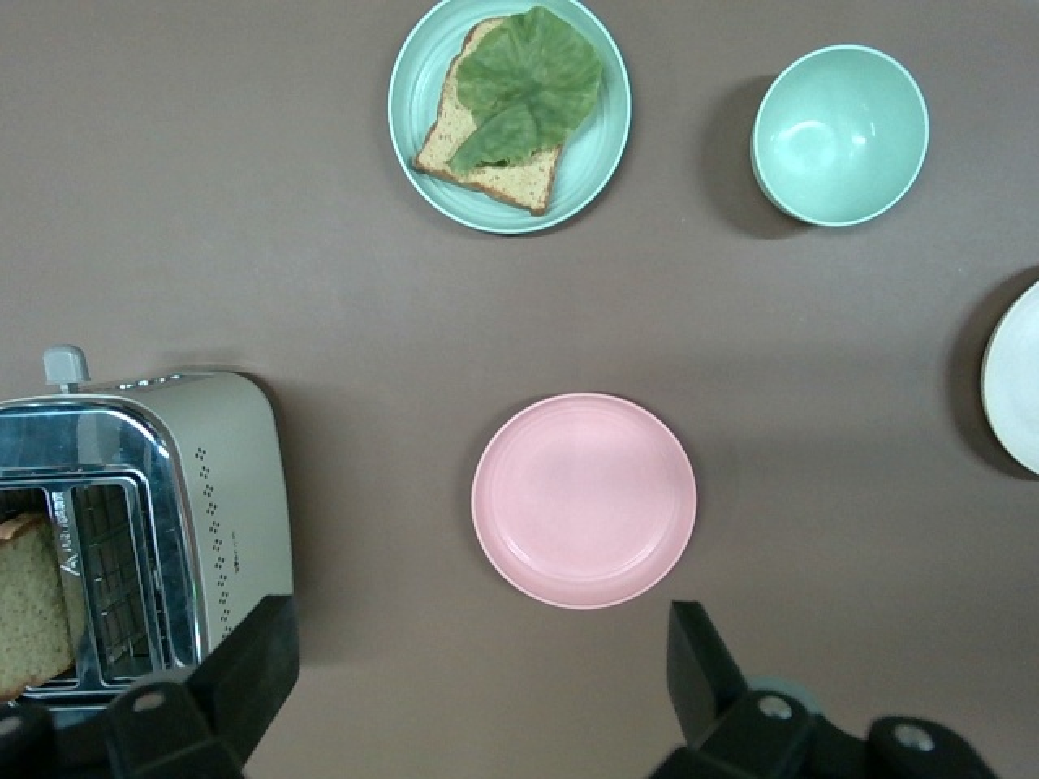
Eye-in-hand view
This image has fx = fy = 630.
(1) After a 90-degree counterclockwise rotation of the image, is the toaster positioned above or below the leaf? Format: JSON
Solution: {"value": "below"}
(2) Cutting the photo along a vertical line between the leaf and the toaster, which half, right or left, would the toaster end up in? Format: JSON
Solution: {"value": "left"}
(3) If the photo were flipped horizontally, which side would the green bowl at (838, 142) be on, left or right? Format: JSON
Solution: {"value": "left"}
(4) Suppose you trimmed away the right half of the picture. Would most of the green bowl at (838, 142) remain? Format: JSON
Solution: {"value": "no"}
